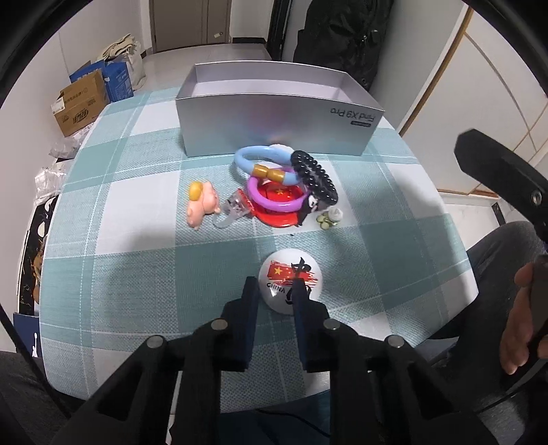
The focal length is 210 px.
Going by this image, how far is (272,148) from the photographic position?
0.175 meters

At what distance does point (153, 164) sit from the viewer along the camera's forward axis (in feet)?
0.557

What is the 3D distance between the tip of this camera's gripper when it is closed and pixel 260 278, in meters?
0.013

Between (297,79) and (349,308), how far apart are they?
0.248 metres

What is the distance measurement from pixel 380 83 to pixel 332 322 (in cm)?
57.8

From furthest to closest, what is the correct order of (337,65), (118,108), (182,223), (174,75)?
1. (174,75)
2. (337,65)
3. (118,108)
4. (182,223)

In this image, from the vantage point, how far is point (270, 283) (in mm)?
122

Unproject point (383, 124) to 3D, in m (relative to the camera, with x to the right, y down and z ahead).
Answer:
(0.164, -0.164, 0.255)

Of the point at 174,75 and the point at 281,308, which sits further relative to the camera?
the point at 174,75

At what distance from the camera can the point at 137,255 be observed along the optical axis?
130 mm

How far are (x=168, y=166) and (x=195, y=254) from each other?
0.308ft

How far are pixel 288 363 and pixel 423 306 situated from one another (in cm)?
12.2

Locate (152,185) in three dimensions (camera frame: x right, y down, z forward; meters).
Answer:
(-0.106, -0.042, 0.159)

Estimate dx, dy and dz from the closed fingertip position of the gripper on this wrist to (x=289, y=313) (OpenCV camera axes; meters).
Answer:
(0.010, 0.015, -0.007)

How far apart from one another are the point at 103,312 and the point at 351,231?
0.201 meters

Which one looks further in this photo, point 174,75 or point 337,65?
point 174,75

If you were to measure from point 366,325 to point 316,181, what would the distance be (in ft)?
0.351

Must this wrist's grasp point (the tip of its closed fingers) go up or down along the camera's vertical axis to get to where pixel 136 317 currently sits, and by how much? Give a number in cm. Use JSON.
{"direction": "down", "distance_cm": 2.1}

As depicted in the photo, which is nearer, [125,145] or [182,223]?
[182,223]

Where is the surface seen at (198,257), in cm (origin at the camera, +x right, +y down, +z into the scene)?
(-5.1, 1.6, 13.7)

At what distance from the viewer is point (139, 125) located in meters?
0.195

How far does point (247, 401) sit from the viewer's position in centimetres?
9.7

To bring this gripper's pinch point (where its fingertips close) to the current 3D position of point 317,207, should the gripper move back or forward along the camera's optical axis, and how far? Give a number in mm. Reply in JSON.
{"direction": "forward", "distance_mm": 30}

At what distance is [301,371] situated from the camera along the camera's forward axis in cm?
11.0

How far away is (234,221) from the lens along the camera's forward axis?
5.96 inches

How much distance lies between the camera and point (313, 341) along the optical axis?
7.0 centimetres

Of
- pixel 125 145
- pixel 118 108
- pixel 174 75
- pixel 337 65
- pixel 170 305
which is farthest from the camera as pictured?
pixel 174 75
